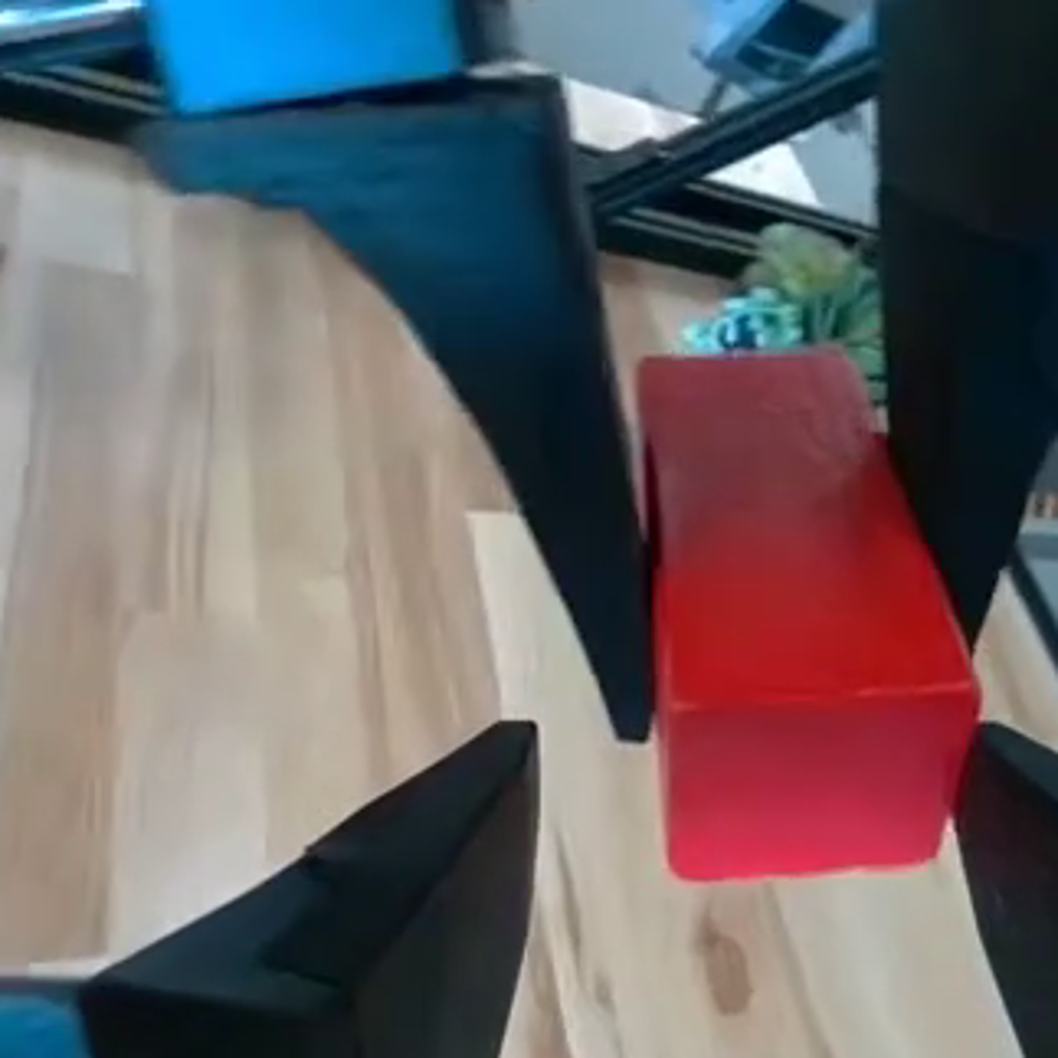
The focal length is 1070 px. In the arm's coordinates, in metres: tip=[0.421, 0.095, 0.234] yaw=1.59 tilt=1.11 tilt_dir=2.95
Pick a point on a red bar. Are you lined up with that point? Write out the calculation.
Red bar: pixel (813, 666)
Going straight down, the gripper lands at: (763, 778)
Gap right in the image ≈ -0.003 m
Gap up in the image ≈ 0.003 m
Image right, in the arm's axes = (cos(yaw), sin(yaw)) = (cos(1.59), sin(1.59)) = (-0.019, 1.000)
Image up, in the arm's axes = (-sin(yaw), cos(yaw)) = (-1.000, -0.019)
Move = gap right × image right + gap up × image up = -0.003 × (-0.019, 1.000) + 0.003 × (-1.000, -0.019) = (-0.003, -0.003) m
Target = tip + move = (0.421, 0.095) + (-0.003, -0.003) = (0.418, 0.092) m
Length of the move = √((-0.003)² + (-0.003)²) = 0.004 m
Lined up (within 0.02 m)? 0.004 < 0.02, so yes
